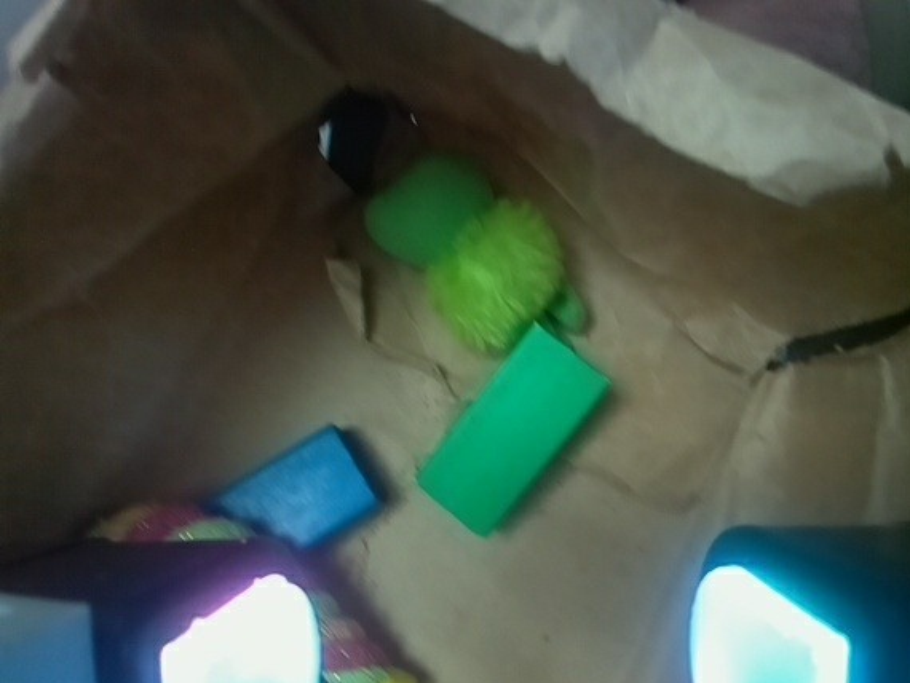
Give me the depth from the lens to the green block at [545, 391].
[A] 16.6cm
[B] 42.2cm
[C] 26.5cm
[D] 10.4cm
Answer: A
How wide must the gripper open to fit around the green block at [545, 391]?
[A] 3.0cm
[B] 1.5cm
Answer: A
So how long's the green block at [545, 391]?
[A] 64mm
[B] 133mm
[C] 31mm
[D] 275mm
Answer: A
